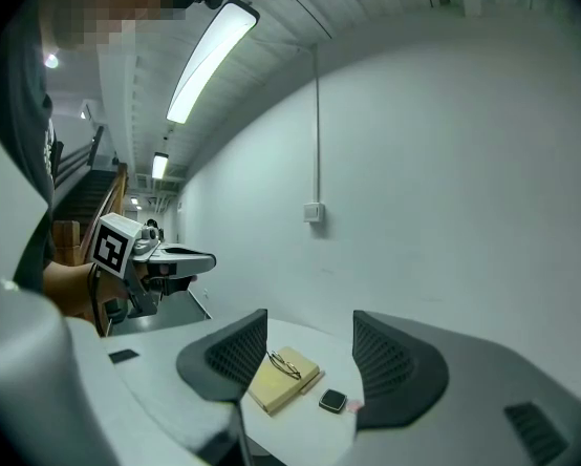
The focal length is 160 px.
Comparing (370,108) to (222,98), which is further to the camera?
(222,98)

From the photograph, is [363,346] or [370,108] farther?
[370,108]

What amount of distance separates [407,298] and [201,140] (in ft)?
10.028

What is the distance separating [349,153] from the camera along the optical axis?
63.1 cm

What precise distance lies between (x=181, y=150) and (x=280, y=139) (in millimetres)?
2527

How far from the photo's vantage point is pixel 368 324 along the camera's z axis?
0.074 meters

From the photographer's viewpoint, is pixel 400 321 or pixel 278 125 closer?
pixel 400 321

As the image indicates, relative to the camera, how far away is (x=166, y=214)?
4991mm

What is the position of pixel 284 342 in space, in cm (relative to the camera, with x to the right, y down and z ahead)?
(-3.4, 50.1, 64.1)

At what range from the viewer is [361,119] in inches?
22.95

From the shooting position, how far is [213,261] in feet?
0.853

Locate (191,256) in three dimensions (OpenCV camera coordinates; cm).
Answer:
(-16.3, 3.8, 23.8)

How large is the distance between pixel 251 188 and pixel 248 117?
777mm

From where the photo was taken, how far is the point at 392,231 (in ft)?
1.682

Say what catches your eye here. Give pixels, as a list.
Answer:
- compact [334, 401]

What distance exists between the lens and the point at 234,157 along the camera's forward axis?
1.400 m

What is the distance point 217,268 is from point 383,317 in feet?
5.830

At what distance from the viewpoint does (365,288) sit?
1.902 feet
